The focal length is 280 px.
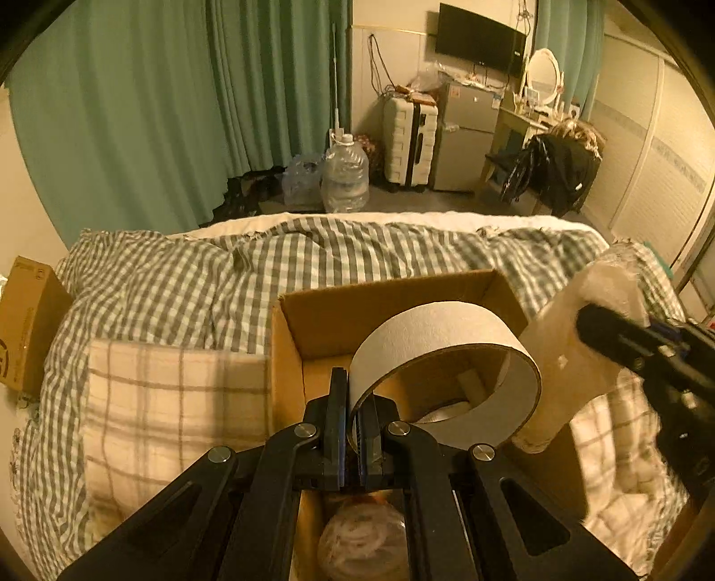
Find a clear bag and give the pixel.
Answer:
(362, 541)

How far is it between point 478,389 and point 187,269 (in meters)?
0.377

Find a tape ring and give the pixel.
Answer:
(447, 331)

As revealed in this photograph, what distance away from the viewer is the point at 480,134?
1.363 metres

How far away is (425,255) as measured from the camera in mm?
363

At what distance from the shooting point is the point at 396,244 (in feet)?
1.205

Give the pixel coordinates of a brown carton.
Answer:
[23, 331]

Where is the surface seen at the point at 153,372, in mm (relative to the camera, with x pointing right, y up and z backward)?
(-208, -78, -229)

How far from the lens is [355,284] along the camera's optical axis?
0.199m

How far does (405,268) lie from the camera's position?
33.9 cm

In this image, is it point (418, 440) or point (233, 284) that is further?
point (233, 284)

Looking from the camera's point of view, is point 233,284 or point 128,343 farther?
point 233,284

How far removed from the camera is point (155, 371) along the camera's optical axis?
23.0 cm

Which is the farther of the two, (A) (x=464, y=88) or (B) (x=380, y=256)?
(A) (x=464, y=88)

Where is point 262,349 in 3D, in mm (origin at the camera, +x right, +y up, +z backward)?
(-91, -53, -271)

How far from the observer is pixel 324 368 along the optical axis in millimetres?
264

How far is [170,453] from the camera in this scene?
0.642 feet

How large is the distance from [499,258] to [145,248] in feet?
1.780

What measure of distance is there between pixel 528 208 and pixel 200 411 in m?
1.734

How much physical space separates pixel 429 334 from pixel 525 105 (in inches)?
85.43

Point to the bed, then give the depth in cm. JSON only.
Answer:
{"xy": [179, 286], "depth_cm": 30.5}
